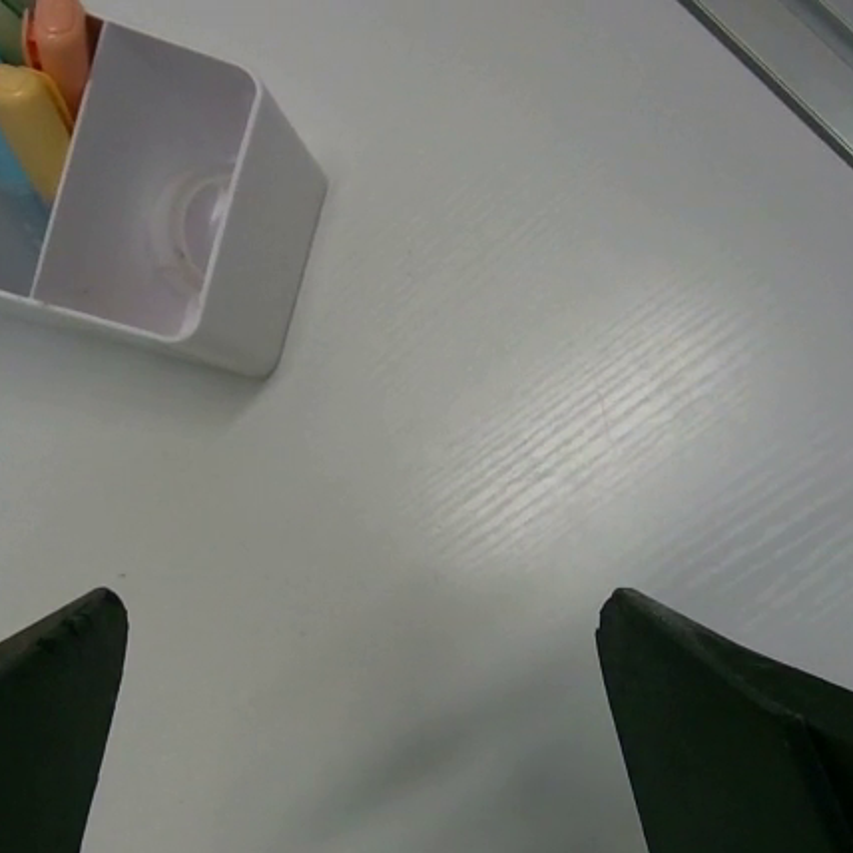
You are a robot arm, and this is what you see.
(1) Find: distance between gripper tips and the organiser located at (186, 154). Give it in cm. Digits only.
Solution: 22.0
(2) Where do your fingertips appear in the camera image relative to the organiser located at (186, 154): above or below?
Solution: below
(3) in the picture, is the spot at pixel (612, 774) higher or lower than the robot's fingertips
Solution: lower
